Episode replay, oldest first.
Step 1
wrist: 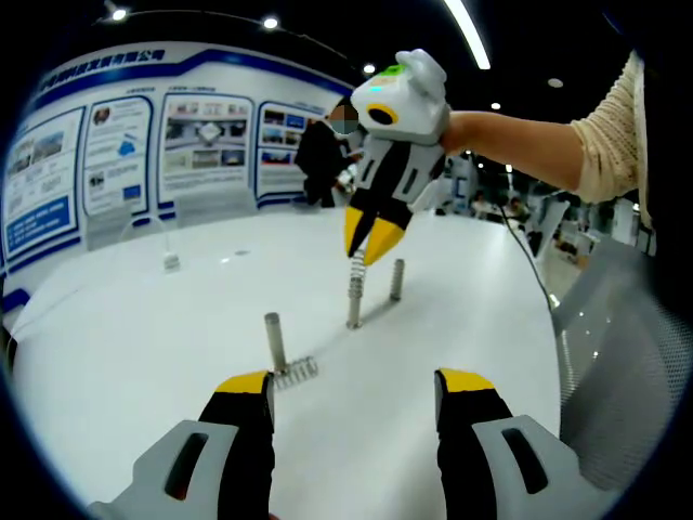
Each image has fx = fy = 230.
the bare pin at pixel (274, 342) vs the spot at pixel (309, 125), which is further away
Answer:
The spot at pixel (309, 125).
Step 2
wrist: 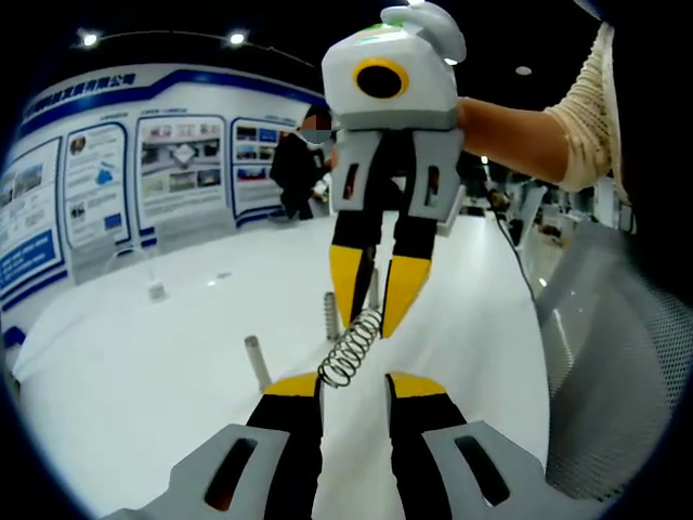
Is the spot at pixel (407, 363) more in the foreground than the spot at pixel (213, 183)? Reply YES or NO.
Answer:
YES.
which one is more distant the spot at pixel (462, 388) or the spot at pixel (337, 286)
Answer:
The spot at pixel (462, 388).
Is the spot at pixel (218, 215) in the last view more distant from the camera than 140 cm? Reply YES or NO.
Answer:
NO.
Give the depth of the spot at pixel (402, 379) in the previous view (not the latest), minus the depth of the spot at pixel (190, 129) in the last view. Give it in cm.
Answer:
-126.6 cm.
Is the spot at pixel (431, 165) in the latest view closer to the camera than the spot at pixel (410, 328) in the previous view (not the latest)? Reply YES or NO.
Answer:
YES.
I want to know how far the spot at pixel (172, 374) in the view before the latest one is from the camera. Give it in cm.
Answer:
14.6 cm.
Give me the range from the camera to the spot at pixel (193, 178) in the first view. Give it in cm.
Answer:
157.1 cm.
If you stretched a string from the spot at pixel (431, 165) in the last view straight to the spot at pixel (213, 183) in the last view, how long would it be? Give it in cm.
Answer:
228.7 cm.
